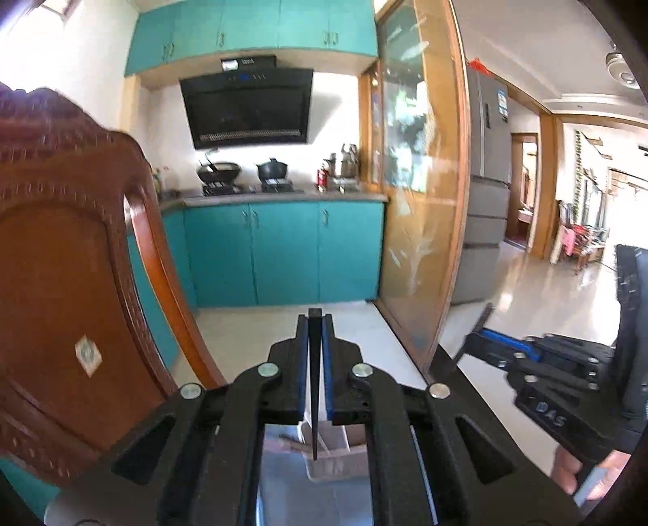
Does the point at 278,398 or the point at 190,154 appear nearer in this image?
the point at 278,398

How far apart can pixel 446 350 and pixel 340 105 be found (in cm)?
195.1

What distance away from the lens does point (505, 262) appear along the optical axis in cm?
261.7

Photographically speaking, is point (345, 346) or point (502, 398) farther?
point (502, 398)

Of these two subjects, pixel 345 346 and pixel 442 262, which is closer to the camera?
pixel 345 346

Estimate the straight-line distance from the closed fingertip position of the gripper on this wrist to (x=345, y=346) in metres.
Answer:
0.040

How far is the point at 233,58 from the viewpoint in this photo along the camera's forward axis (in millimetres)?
1222

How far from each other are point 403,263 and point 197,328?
1262 mm

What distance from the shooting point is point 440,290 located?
3.293 ft

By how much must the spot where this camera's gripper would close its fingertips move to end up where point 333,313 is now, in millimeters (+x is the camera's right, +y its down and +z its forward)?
(131, 325, 1533)

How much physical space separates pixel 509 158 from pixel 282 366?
2.107 metres

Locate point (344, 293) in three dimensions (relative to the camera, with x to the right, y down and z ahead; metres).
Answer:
(0.205, 0.225, 1.700)

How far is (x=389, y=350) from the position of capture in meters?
1.307

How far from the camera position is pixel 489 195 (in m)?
1.409

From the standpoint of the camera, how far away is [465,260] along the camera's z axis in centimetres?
155.4

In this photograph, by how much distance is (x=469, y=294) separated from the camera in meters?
1.672

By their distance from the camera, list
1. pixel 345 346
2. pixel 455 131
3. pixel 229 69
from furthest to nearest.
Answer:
pixel 229 69 → pixel 455 131 → pixel 345 346

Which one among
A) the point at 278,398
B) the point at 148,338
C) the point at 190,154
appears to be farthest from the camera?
the point at 190,154

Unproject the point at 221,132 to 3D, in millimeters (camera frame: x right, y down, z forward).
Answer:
(-682, -938, 1555)

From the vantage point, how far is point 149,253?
239mm

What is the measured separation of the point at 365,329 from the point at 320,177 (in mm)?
1158

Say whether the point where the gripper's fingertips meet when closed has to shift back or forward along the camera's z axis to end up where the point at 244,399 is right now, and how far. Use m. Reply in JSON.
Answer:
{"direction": "back", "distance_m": 0.065}

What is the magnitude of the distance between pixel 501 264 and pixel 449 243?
2.482 metres

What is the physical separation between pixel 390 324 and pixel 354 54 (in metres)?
1.855

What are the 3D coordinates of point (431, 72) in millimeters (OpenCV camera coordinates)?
(557, -895, 824)

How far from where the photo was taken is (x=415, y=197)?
119.1 centimetres

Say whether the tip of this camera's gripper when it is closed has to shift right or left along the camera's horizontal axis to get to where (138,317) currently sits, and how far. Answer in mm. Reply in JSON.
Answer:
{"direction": "left", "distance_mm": 157}
